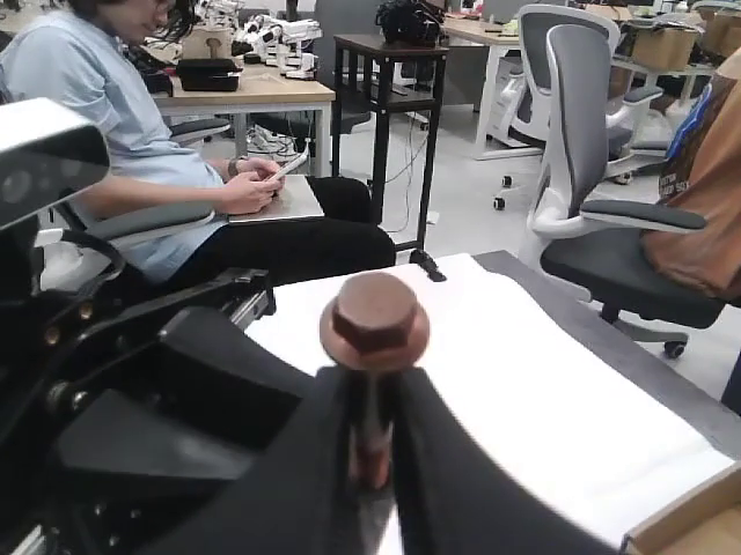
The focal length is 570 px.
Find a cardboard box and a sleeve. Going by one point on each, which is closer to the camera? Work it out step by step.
Cardboard box: pixel (660, 49), depth ≈ 294.5 cm
Sleeve: pixel (50, 66), depth ≈ 104.0 cm
Compare the depths: 104.0 < 294.5
Closer: sleeve
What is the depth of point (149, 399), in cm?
17.6
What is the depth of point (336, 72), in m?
2.230
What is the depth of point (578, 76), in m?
1.464
